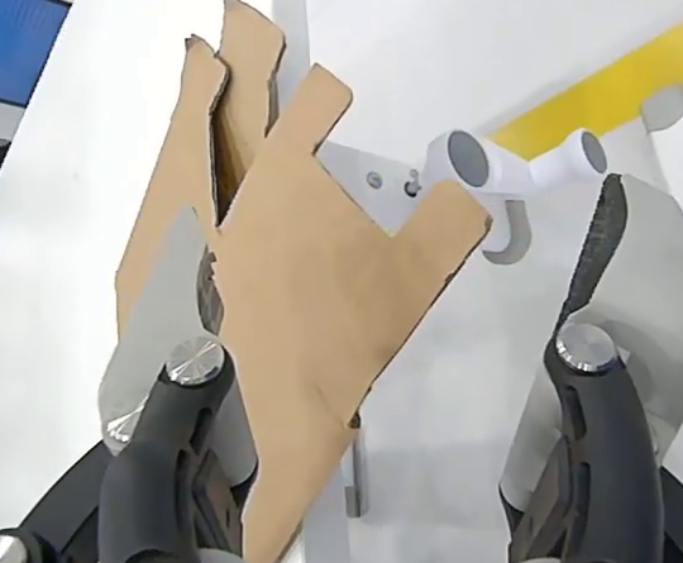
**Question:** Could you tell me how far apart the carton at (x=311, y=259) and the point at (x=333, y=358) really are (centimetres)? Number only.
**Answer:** 3

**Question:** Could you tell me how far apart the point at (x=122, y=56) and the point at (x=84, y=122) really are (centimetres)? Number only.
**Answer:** 10

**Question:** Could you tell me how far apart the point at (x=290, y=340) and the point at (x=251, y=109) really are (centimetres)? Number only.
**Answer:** 8

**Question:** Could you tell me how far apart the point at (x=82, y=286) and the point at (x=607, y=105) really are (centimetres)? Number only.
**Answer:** 71

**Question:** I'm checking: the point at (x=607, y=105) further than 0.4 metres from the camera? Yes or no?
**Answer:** Yes

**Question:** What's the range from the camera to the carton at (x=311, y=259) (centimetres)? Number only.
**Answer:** 17

